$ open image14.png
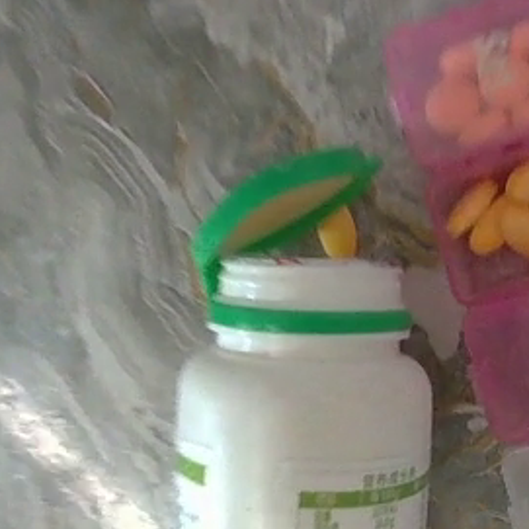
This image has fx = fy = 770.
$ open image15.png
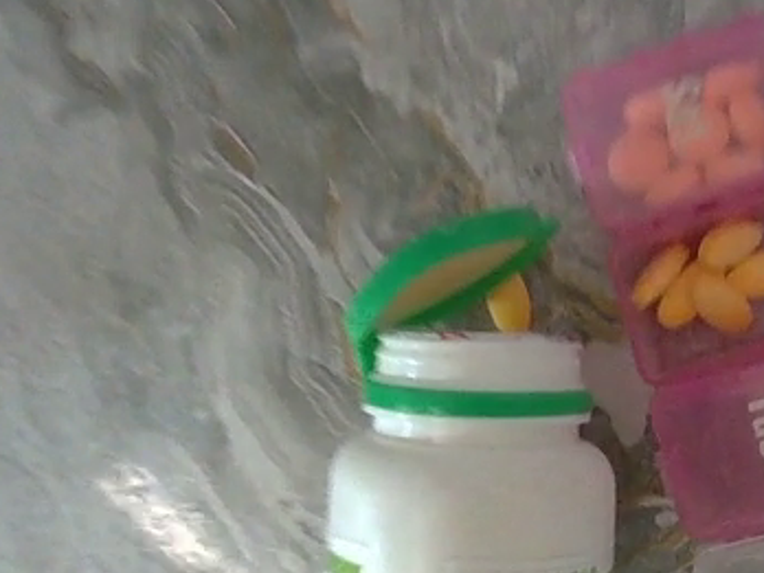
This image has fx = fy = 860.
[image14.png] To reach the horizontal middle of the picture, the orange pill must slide left.
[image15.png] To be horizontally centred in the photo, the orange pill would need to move left.
